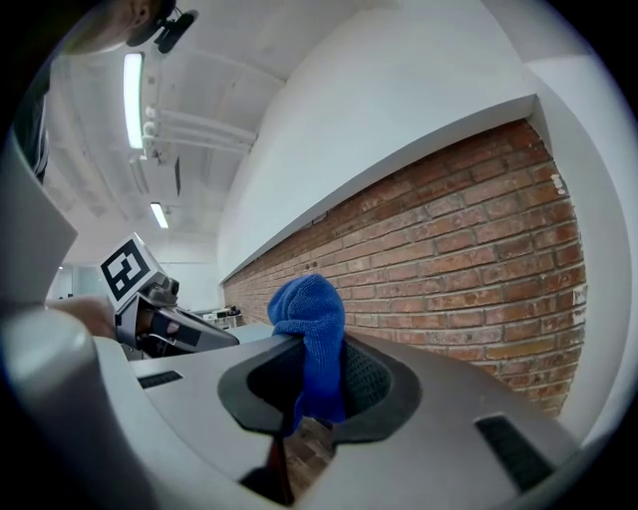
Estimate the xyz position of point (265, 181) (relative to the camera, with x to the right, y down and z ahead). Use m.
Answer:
(-0.432, -0.582, 1.063)

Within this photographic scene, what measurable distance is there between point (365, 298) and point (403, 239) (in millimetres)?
281

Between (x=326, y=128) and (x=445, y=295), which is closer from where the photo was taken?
(x=445, y=295)

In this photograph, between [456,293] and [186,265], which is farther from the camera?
[186,265]

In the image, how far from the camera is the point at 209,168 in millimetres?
1871

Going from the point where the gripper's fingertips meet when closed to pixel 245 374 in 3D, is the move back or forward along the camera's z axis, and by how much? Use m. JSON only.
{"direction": "back", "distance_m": 0.056}

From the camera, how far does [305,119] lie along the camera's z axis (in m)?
0.69

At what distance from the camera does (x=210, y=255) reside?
375.7cm

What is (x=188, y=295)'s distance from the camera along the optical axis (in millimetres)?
3242

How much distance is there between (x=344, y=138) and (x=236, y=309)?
287.8cm

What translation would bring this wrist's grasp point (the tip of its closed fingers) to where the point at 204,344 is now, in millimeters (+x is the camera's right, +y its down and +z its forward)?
(-128, 48, 28)

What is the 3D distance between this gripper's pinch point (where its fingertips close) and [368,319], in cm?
56.5

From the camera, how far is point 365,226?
606mm

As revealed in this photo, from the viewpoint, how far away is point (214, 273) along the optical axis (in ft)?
12.28

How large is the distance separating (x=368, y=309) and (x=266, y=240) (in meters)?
0.79

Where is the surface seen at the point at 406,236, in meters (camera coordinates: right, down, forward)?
(0.295, -0.070, 0.484)

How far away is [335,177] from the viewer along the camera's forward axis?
1.767 ft

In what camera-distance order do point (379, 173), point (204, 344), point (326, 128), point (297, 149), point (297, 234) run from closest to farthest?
point (204, 344)
point (379, 173)
point (326, 128)
point (297, 149)
point (297, 234)

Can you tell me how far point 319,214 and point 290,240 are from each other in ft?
1.23

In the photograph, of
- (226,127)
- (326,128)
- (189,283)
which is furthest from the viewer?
(189,283)

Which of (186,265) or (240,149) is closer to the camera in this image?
(240,149)

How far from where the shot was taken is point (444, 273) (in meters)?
0.39

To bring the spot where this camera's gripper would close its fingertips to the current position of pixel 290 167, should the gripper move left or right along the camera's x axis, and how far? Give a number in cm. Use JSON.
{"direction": "left", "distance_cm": 17.0}

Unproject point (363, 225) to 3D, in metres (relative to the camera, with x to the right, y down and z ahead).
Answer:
(0.176, -0.130, 0.613)

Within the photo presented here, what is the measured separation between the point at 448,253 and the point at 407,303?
216mm

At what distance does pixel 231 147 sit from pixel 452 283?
2199mm

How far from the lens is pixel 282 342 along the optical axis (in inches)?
3.24
